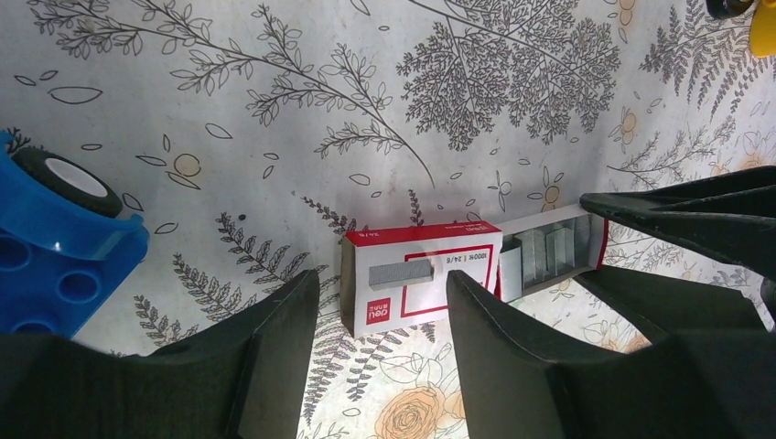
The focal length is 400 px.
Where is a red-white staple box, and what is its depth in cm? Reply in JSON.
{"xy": [397, 260], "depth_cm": 14.8}
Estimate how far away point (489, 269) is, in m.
0.169
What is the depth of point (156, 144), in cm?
11.7
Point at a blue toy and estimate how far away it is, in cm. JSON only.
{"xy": [73, 249], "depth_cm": 9.1}
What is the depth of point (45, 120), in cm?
10.4
